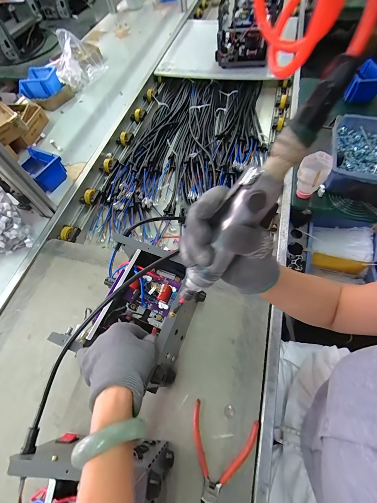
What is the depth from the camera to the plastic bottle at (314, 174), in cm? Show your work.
Opposite edges: (323, 151), (300, 198)
Actual size across the line of sight ≈ 13.0 cm
Size in the image = sqrt((323 - 300)^2 + (198 - 151)^2) = 52 px
Focal length ≈ 230 px
Depth = focal length * actual size / size in the image = 230 * 13.0 / 52 = 57.5 cm
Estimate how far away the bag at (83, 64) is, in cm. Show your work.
Opposite edges: (74, 35), (74, 92)
Actual size across the line of sight ≈ 23.6 cm
Size in the image = 92 - 35 = 57 px
Depth = focal length * actual size / size in the image = 230 * 23.6 / 57 = 95.2 cm
